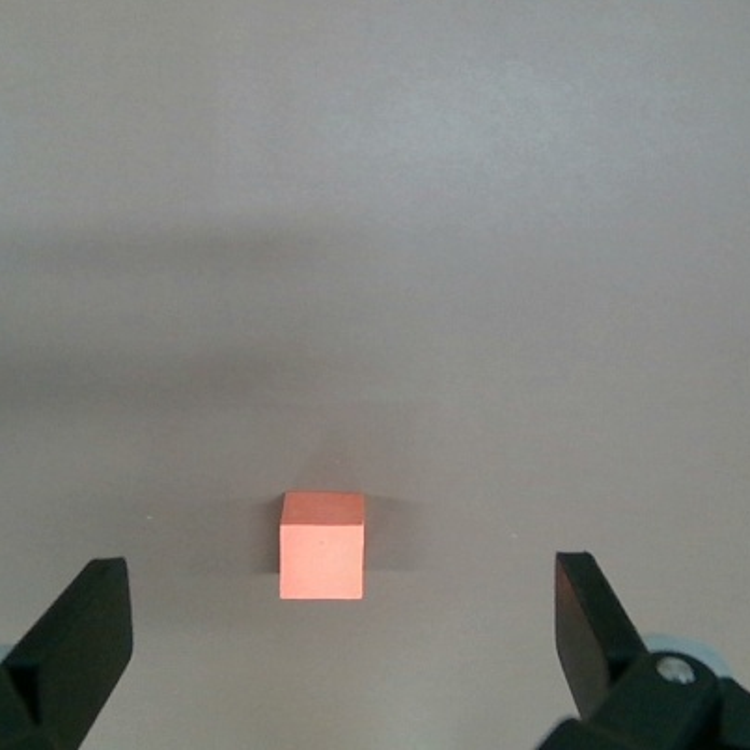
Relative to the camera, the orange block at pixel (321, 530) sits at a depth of 530 millimeters.
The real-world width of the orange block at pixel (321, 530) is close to 60 millimeters.
